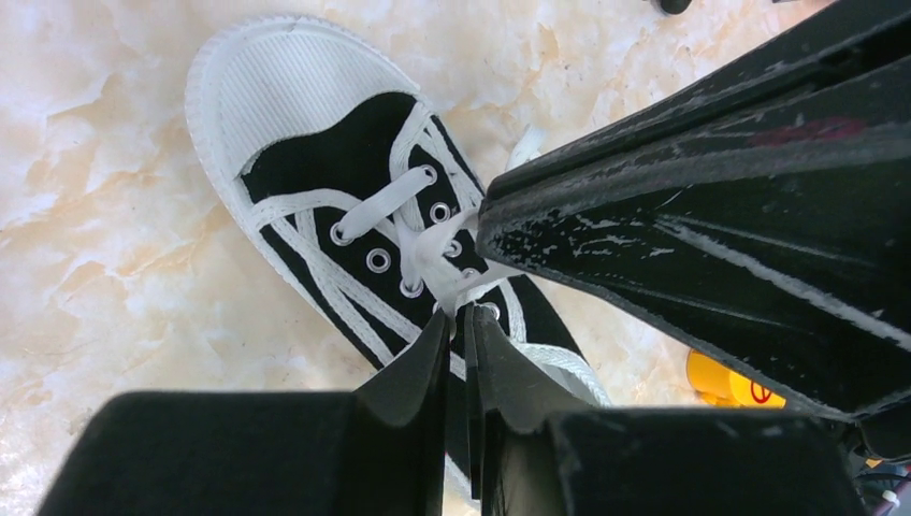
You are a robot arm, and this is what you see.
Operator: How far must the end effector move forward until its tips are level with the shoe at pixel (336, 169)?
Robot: 0.052 m
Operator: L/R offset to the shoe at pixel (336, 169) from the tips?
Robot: left: 0.046 m
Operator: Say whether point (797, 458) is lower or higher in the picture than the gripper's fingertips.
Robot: lower
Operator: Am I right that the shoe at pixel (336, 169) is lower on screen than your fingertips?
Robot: no
